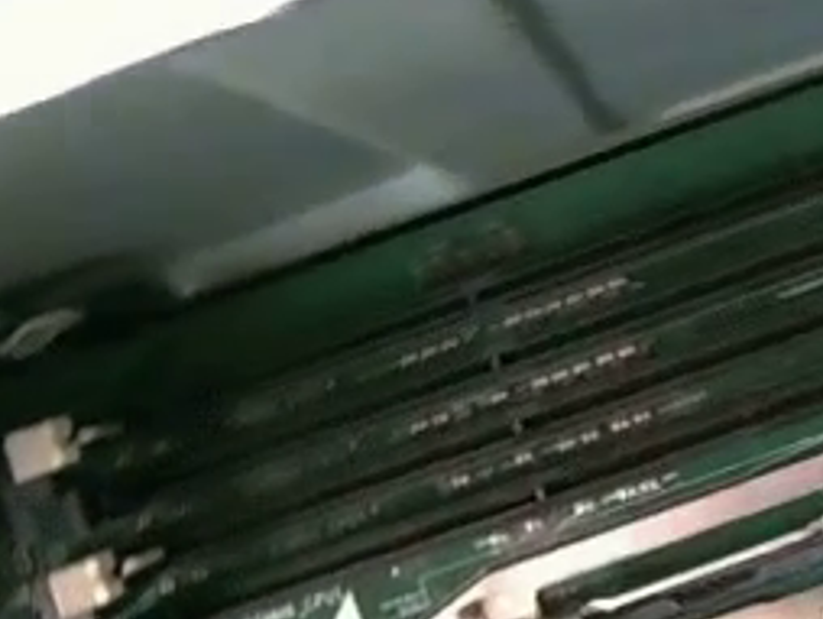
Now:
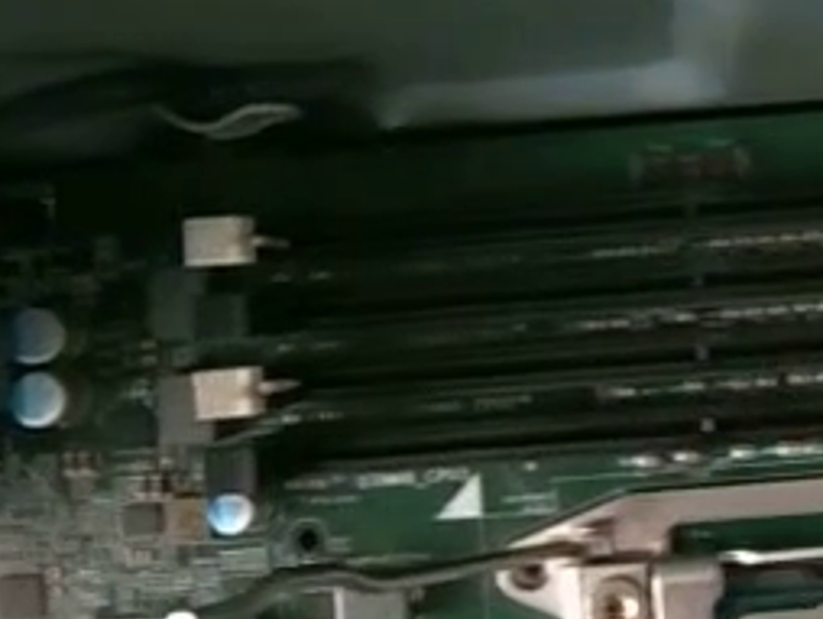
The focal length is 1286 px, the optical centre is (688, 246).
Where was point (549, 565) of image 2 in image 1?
out of view
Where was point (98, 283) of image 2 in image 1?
out of view
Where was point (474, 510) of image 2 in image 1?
out of view
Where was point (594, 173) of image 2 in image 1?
[382, 287]
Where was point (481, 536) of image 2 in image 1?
out of view
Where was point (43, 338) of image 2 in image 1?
out of view
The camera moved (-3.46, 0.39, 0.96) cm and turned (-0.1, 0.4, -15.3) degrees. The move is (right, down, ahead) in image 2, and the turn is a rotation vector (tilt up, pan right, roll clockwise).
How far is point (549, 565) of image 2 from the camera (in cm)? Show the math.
In image 1: out of view, so can't triangulate
Depth by eye ≈ 18.4 cm
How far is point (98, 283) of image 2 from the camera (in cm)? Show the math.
In image 1: out of view, so can't triangulate
Depth by eye ≈ 18.8 cm
